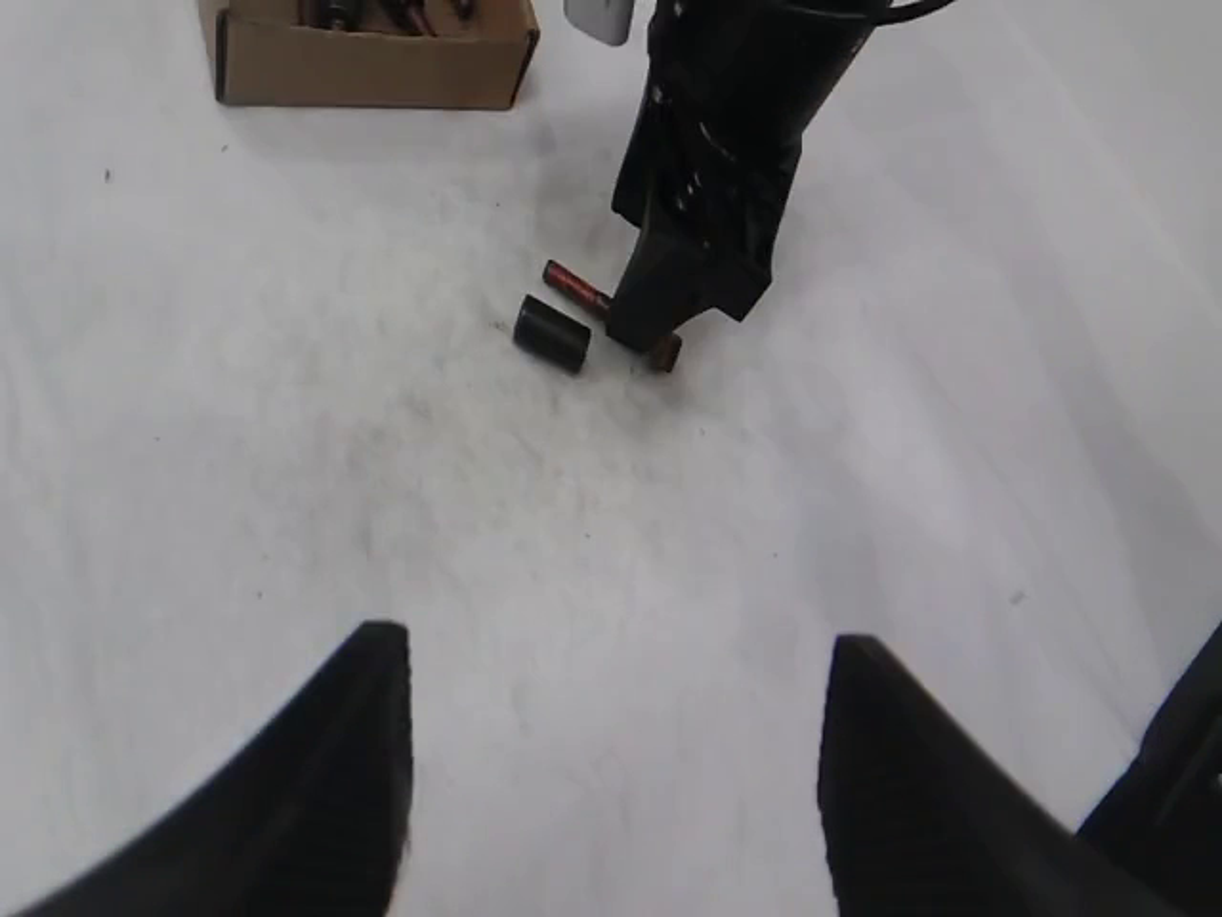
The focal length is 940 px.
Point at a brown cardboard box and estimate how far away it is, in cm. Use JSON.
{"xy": [270, 58], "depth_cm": 34.0}
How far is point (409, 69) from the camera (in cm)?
36.7
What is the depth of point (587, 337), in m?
0.36
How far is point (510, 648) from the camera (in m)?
0.31
